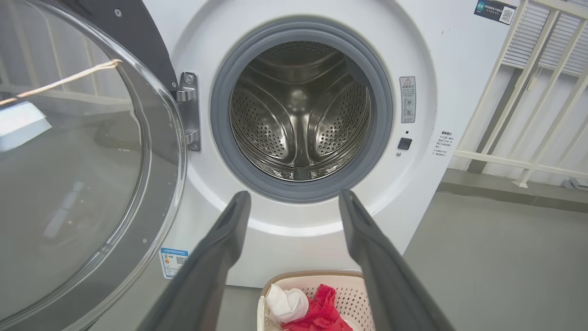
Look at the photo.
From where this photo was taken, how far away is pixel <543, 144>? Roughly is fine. 1.29 meters
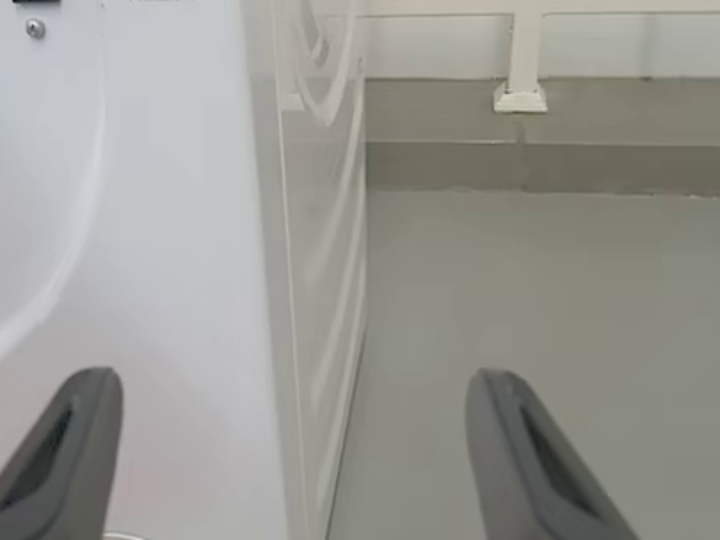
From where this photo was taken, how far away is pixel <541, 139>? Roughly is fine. 1.09 meters
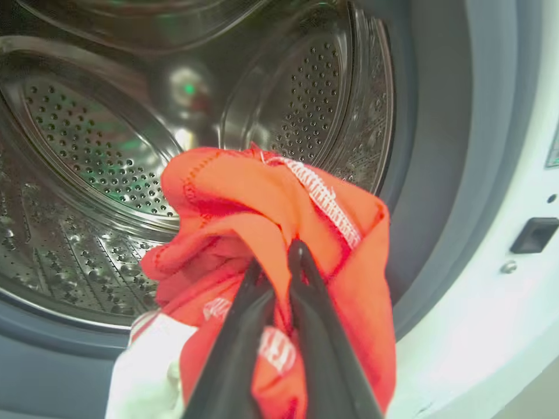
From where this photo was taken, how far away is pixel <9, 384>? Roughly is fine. 0.16 meters
